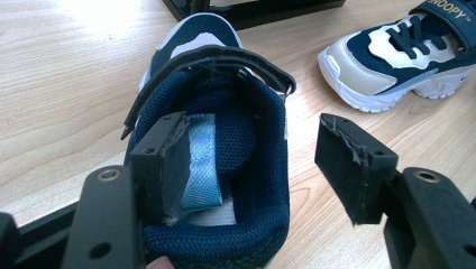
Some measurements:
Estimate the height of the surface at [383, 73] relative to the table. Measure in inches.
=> 1.7
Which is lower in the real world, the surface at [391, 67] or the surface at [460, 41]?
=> surface at [391, 67]
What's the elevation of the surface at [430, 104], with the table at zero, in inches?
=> 0.0
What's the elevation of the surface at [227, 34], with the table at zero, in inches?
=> 1.8
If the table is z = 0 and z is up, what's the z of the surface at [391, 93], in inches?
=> 1.1
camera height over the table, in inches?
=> 6.8
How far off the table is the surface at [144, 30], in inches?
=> 0.0
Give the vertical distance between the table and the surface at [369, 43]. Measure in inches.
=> 1.8
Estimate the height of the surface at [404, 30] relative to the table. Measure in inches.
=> 2.3
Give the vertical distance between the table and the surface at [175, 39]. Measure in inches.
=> 1.8
